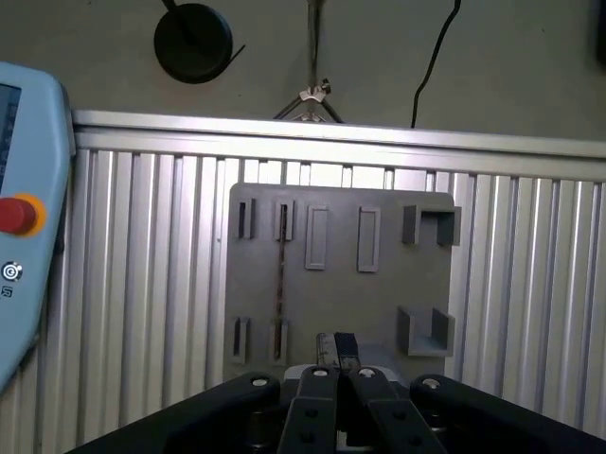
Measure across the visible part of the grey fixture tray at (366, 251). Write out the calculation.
Actual size ≈ 20.6 cm
Edge pixels: (226, 280), (448, 291)
Size in pixels = sqrt((448 - 226)^2 + (291 - 280)^2) = 222 px
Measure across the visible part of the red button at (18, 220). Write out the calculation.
Actual size ≈ 2.9 cm
Edge pixels: (18, 199), (18, 234)
Size in pixels = 234 - 199 = 35 px
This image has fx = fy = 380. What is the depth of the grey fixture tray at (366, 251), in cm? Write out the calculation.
Depth = focal length * actual size / size in pixels = 380 * 20.6 / 222 = 35.3 cm
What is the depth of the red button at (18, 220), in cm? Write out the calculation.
Depth = focal length * actual size / size in pixels = 380 * 2.9 / 35 = 31.5 cm
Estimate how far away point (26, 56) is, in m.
1.175
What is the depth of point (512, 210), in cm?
35.4
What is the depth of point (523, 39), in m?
1.130
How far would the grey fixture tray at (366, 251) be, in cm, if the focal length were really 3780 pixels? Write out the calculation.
Depth = focal length * actual size / size in pixels = 3780 * 20.6 / 222 = 350.8 cm
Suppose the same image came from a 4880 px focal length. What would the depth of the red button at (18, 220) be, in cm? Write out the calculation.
Depth = focal length * actual size / size in pixels = 4880 * 2.9 / 35 = 404.3 cm
